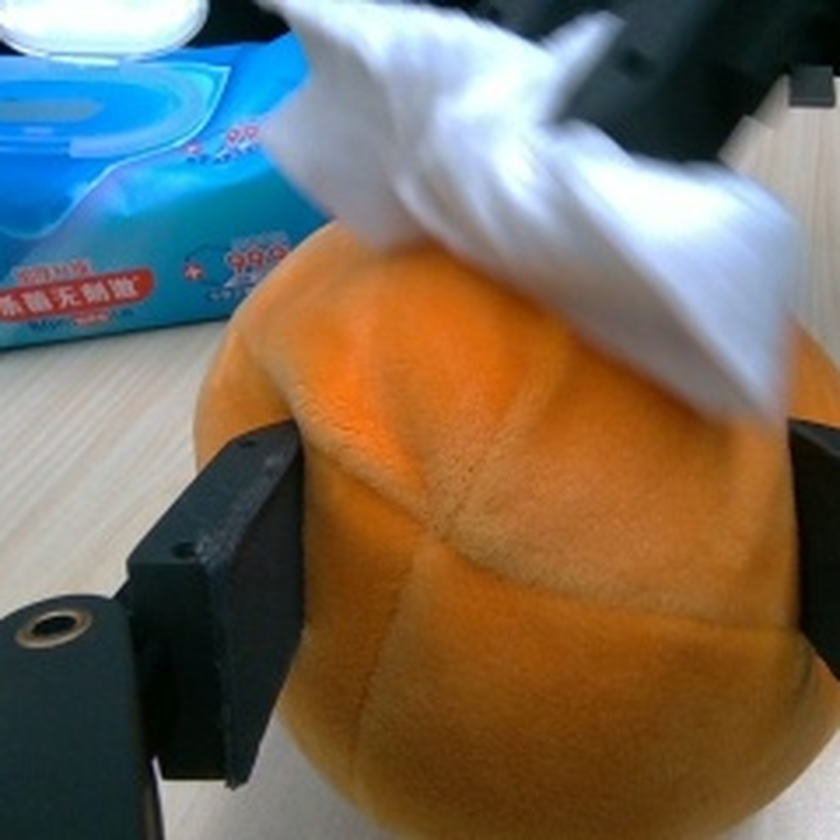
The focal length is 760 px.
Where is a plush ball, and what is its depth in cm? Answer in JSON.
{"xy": [558, 680], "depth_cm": 7.6}
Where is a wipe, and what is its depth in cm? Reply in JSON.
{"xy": [421, 138], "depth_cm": 7.9}
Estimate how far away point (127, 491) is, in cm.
22.7
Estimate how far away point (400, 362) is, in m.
0.080
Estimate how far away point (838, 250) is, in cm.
28.5
